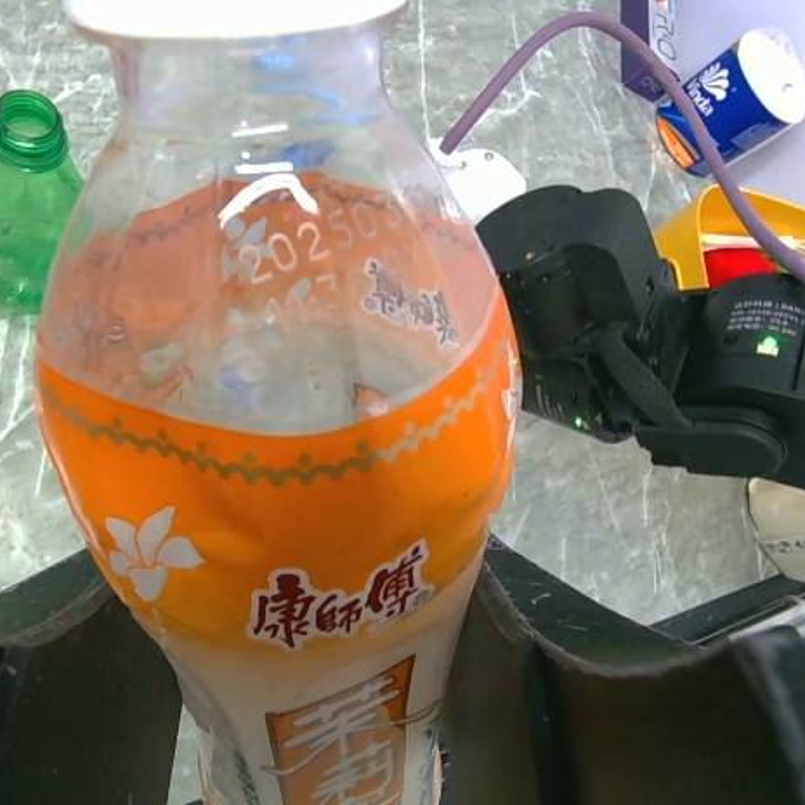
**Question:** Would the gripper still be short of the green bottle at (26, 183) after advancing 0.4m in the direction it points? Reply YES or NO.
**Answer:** NO

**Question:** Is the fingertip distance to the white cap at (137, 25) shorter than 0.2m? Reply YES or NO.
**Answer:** YES

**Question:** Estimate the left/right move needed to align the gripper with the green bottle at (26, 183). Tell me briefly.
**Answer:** For the green bottle at (26, 183): 0.137m left.

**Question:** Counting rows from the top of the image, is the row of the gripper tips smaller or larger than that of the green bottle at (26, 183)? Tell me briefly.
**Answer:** The row number is larger for the gripper tips.

